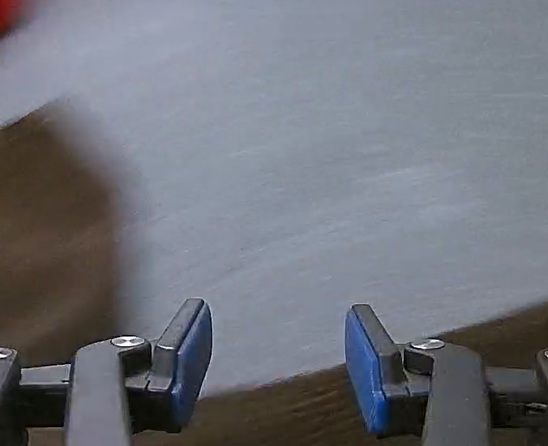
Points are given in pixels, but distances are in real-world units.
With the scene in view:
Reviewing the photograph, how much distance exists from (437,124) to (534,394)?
16.88 inches

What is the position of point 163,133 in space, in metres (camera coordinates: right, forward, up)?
(-0.102, 0.555, 0.082)

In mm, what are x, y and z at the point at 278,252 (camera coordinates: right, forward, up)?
(3, 419, -20)

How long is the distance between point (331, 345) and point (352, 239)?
0.09m

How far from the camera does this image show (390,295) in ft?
1.23

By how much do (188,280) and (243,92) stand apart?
0.24 metres

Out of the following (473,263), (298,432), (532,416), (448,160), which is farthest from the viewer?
(448,160)

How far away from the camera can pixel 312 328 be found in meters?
0.37

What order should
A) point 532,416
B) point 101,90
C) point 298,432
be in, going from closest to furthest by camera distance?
point 532,416
point 298,432
point 101,90

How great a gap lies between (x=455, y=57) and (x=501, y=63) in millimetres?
46

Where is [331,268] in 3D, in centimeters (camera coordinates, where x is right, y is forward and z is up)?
(3.8, 40.0, -3.0)

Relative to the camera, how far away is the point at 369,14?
663 millimetres

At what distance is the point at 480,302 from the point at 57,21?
2.451 feet

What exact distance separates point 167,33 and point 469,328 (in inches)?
21.23

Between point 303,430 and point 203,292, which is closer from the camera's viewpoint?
point 303,430

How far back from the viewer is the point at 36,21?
862mm

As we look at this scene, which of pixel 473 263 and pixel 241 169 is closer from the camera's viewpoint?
pixel 473 263

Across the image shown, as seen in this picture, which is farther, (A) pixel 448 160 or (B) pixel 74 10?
(B) pixel 74 10

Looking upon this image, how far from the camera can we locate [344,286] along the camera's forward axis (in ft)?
1.26

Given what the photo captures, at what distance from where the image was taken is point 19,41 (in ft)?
2.68

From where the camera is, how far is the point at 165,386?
99 mm

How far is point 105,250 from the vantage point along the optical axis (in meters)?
0.44

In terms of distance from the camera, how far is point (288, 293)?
39.1 cm
